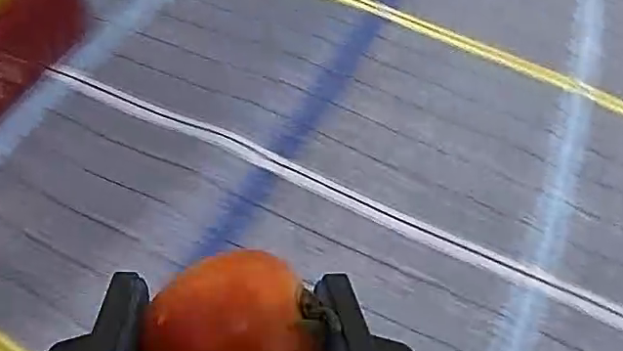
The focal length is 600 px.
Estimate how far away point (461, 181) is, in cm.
21.2
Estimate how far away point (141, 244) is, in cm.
19.9
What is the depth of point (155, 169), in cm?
22.0
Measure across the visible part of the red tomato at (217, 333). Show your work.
Real span ~ 3.2 cm
Edge pixels: (142, 333), (323, 333)
Span in the image = 323 - 142 = 181 px
